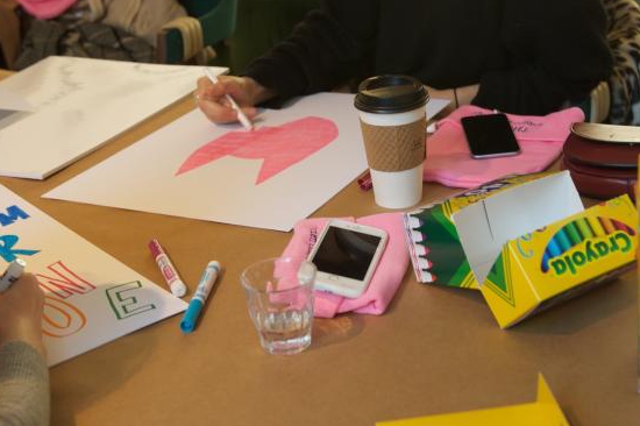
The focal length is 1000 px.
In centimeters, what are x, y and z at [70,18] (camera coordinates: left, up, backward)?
(70, 55, -283)

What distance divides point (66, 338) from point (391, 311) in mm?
331

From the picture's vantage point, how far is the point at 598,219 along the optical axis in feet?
3.19

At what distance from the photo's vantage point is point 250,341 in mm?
1000

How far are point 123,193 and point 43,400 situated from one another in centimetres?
52

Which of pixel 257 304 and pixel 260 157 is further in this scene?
pixel 260 157

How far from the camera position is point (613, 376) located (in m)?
0.88

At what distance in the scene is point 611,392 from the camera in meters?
0.86

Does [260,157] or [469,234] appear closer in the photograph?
[469,234]

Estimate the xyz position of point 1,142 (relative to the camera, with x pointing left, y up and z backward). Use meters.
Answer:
(0.50, 0.11, -1.59)

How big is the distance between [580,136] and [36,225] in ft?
2.27

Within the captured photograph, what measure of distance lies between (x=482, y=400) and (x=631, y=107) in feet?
3.37

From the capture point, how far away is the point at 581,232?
963 mm

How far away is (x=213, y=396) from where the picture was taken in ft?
3.03

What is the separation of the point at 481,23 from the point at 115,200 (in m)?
0.78

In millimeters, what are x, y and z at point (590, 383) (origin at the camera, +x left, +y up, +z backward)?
(-237, -149, -878)

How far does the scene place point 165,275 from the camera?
44.2 inches

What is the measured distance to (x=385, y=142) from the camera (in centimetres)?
117

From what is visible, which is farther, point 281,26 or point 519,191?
point 281,26

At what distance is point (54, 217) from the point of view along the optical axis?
4.31ft

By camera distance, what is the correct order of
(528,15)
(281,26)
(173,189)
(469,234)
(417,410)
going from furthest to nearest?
(281,26) → (528,15) → (173,189) → (469,234) → (417,410)

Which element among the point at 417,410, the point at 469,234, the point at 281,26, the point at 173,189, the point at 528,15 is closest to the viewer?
the point at 417,410

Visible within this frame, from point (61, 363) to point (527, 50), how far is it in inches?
41.3
